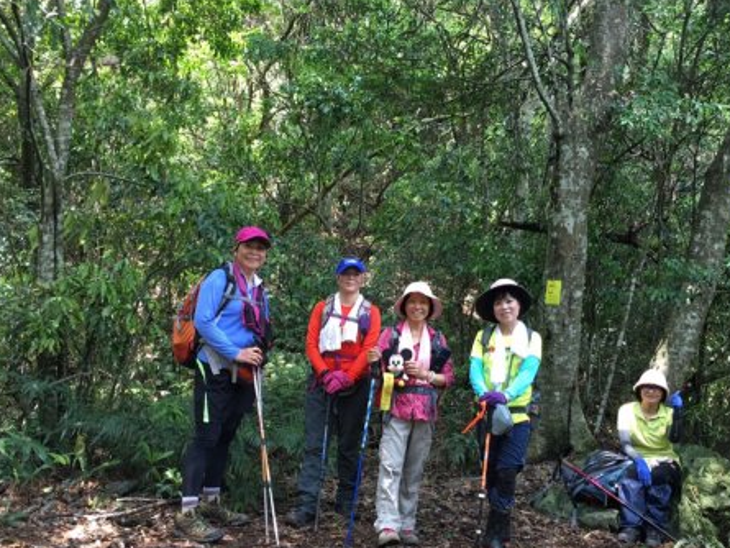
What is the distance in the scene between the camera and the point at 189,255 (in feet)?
22.9

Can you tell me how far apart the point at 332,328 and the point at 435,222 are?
4.21m

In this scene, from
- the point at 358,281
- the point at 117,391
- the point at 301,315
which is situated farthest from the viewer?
the point at 301,315

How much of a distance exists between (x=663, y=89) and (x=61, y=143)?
539 centimetres

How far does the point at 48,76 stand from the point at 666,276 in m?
6.90

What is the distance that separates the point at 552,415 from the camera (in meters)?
8.18

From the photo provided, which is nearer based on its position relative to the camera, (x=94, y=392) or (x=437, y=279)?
(x=94, y=392)

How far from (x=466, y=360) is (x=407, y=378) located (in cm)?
440

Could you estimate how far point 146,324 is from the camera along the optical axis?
7.18 metres

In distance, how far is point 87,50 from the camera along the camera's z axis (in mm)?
7317

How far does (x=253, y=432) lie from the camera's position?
7.04 metres

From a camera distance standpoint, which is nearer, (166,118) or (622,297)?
(166,118)

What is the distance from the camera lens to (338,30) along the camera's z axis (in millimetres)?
10337

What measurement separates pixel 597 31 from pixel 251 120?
559 centimetres

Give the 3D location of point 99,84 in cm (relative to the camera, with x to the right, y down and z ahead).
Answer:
(-268, -191, 877)

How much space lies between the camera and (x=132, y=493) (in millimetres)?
6408

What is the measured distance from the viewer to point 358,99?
937 cm

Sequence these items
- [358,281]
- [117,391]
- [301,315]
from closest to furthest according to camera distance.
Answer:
[358,281] < [117,391] < [301,315]

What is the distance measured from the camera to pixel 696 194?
933 centimetres

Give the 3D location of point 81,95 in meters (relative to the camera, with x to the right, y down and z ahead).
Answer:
(-2.78, -1.74, 8.51)

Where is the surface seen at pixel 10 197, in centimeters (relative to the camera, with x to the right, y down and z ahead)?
(-358, -77, 878)

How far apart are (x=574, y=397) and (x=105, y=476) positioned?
4.46 m
